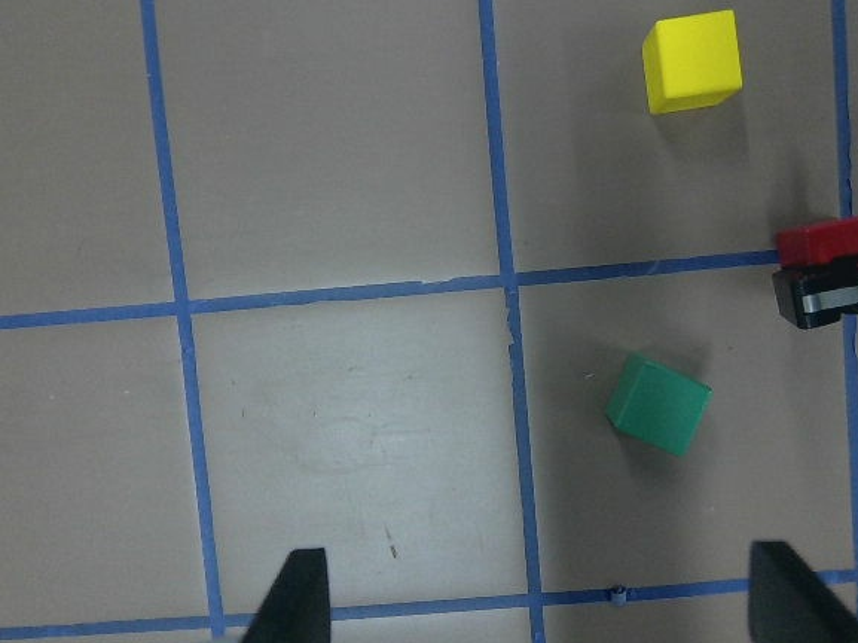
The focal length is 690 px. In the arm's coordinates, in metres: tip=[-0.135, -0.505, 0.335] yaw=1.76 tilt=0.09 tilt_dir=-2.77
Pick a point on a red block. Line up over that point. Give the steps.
Red block: at (818, 243)
Spot straight below the gripper: (508, 378)
Error right in the image: about 0.199 m
Error up in the image: about 0.090 m
Image right, in the arm's axes = (cos(yaw), sin(yaw)) = (cos(1.76), sin(1.76)) = (-0.188, 0.982)
Image up, in the arm's axes = (-sin(yaw), cos(yaw)) = (-0.982, -0.188)
Move = error right * image right + error up * image up = 0.199 * (-0.188, 0.982) + 0.090 * (-0.982, -0.188) = (-0.126, 0.178) m
Target = tip + move = (-0.135, -0.505) + (-0.126, 0.178) = (-0.261, -0.327) m
Distance to move = sqrt((-0.126)^2 + 0.178^2) = 0.218 m
Already lined up (within 0.02 m)? 0.218 >= 0.02, so no
